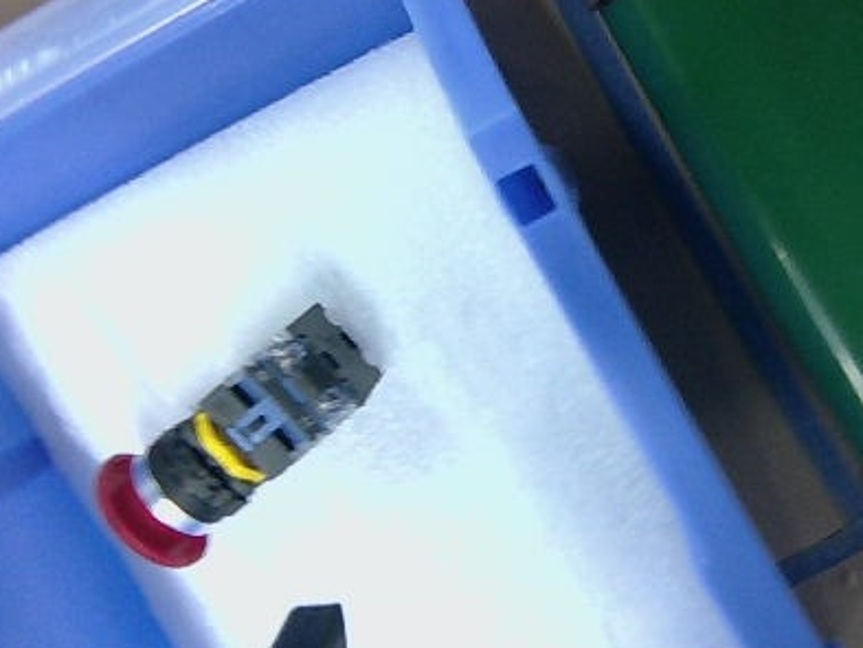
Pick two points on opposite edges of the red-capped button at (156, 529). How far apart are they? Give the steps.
True span ~ 3.6 cm
Edges: (101, 469), (188, 565)
Span in pixels = sqrt((188 - 101)**2 + (565 - 469)**2) = 130 px
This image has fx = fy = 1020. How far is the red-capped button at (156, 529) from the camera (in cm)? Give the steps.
Distance from the camera = focal length * true span / span in pixels = 1020 * 3.6 / 130 = 28.2 cm
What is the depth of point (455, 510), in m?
0.311
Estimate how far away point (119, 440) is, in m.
0.312
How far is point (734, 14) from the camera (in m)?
0.254
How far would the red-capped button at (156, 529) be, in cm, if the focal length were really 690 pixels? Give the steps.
Distance from the camera = focal length * true span / span in pixels = 690 * 3.6 / 130 = 19.1 cm
